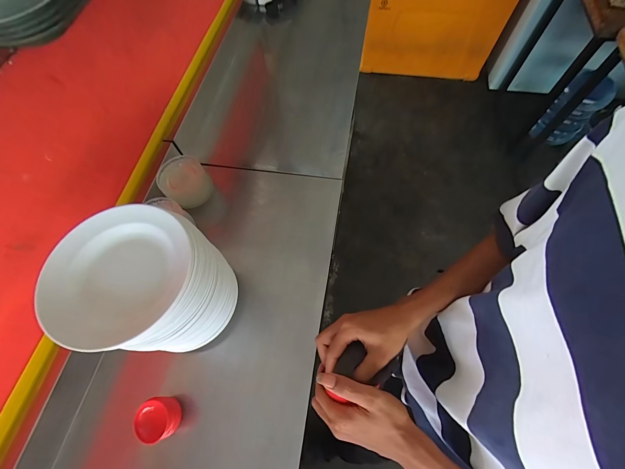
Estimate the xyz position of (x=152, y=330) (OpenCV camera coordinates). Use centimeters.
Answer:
(-22.7, 13.6, 40.7)

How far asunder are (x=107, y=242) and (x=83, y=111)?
320 mm

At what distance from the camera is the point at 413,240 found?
1.672 m

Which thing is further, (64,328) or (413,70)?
(413,70)

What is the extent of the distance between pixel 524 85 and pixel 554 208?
8.296 ft

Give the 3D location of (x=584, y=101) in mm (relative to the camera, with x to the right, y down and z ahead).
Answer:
(1491, -732, 1580)

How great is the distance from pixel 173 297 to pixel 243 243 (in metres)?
0.368

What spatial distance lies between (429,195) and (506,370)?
1580 millimetres

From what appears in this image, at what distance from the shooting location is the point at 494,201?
1.730 m

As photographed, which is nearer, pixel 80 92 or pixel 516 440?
pixel 516 440

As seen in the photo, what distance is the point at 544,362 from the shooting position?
0.763 feet

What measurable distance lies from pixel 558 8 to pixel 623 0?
1.847 ft

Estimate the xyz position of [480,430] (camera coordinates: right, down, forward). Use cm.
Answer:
(15.9, 18.6, 27.3)

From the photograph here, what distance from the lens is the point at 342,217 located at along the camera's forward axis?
67.25 inches

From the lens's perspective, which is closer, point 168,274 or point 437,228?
point 168,274

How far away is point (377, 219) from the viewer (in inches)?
67.27

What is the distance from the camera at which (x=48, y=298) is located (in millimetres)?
399

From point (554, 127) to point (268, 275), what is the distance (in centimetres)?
197.7

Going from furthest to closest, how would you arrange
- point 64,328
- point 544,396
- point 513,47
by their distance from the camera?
1. point 513,47
2. point 64,328
3. point 544,396

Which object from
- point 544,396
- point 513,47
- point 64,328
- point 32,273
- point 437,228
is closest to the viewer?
point 544,396

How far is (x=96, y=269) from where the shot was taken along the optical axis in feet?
1.441

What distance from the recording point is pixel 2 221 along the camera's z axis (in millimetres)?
476

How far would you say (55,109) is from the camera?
0.527 m
